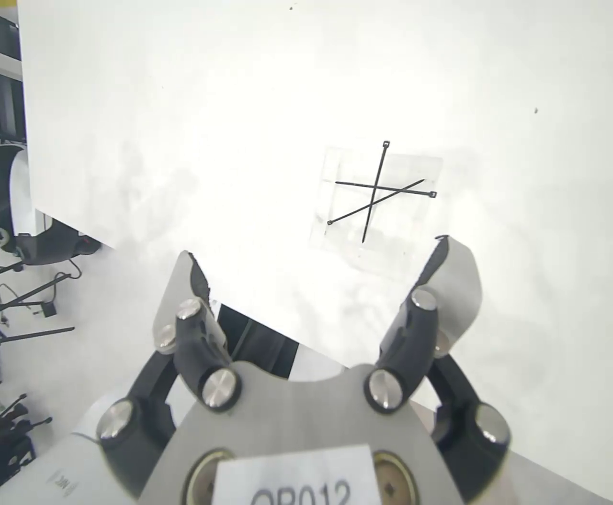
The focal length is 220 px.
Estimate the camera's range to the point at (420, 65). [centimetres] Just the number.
19.0
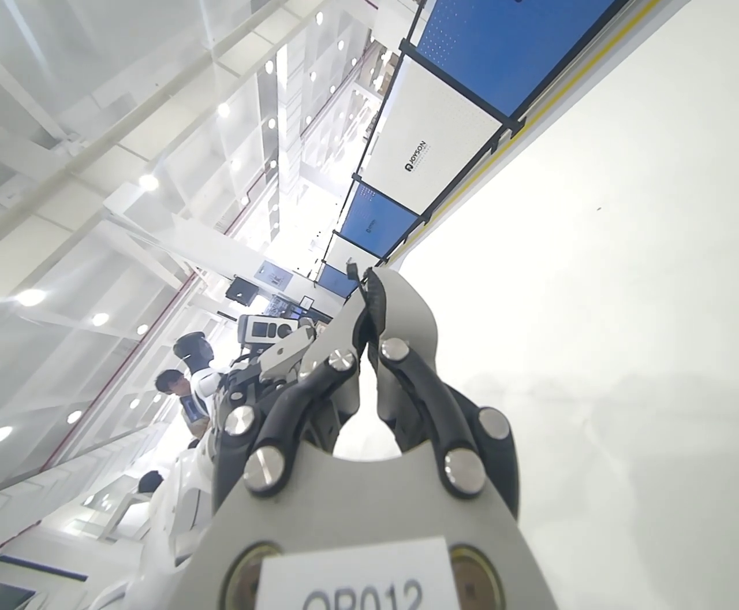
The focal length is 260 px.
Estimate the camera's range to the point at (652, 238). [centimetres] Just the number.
17.1
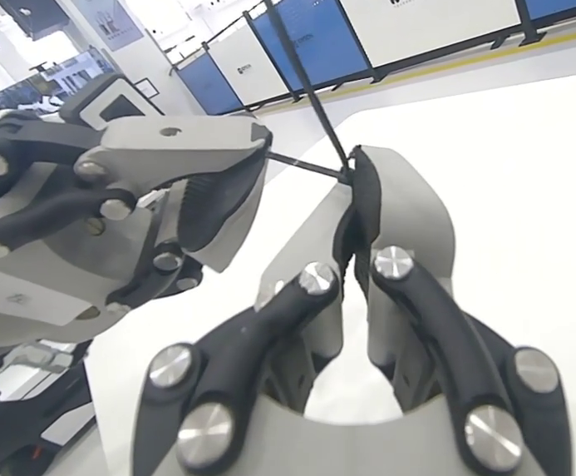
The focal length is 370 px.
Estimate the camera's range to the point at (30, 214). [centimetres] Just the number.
13.1
